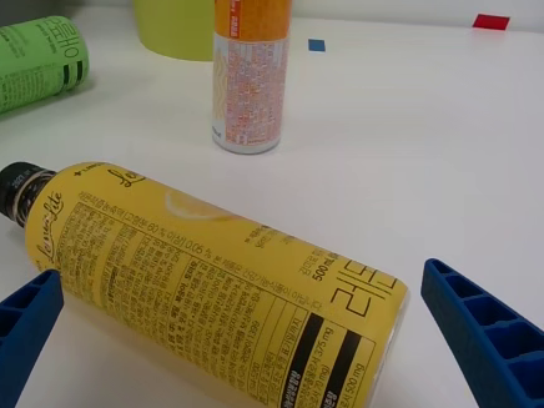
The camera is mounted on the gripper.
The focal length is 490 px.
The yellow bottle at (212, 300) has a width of 5.9 cm.
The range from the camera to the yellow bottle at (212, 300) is 17.9 cm.
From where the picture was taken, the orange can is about 31.8 cm away.
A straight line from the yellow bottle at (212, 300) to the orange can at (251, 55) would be 18.0 cm long.
